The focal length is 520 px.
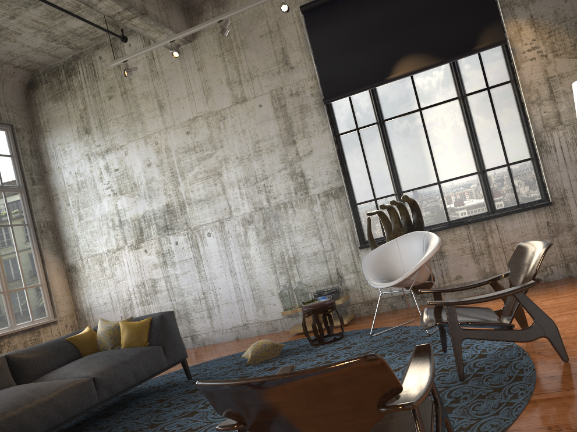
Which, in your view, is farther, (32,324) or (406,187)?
(32,324)

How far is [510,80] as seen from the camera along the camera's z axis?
673cm

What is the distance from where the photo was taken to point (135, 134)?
334 inches

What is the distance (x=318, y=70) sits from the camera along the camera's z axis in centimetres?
746

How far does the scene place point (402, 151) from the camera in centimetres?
720

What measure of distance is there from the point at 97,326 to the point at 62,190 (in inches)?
156

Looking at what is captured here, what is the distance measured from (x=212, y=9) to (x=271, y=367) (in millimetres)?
5509

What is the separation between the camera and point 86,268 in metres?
8.86

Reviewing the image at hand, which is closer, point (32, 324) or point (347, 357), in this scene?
point (347, 357)

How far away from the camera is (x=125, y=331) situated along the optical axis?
17.9ft

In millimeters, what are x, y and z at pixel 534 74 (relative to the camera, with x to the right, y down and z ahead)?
(3092, -1774, 6554)

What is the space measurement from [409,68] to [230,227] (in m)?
3.44

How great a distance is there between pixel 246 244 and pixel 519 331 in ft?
16.1

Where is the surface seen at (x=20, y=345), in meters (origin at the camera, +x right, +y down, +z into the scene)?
(-4.08, 1.97, 7.79)

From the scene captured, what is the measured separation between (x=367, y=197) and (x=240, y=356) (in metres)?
2.83

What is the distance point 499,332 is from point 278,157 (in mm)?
4740

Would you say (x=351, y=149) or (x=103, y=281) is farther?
(x=103, y=281)

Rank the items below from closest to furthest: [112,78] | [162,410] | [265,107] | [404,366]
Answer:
[404,366]
[162,410]
[265,107]
[112,78]

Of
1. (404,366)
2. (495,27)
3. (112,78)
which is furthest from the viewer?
(112,78)

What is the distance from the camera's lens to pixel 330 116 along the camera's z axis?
749 cm

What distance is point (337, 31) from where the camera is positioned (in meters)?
7.33

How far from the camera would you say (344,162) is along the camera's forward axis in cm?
746

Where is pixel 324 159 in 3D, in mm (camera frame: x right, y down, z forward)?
(511, -820, 7458)
